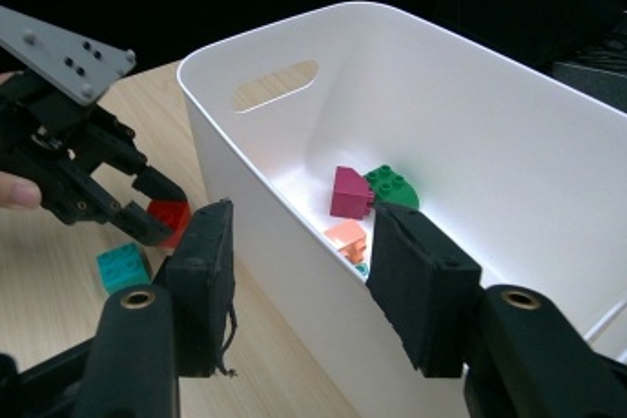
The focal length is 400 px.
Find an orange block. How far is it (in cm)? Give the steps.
Location: (345, 234)
Endpoints: (339, 225), (363, 257)
Apparent size = sqrt((363 - 339)^2 + (257 - 225)^2) = 40 px
Actual size ≈ 3.0 cm
Depth = focal length * actual size / apparent size = 400 * 3.0 / 40 = 30.0 cm
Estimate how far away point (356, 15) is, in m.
0.307
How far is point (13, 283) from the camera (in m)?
0.316
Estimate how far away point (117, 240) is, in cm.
34.3
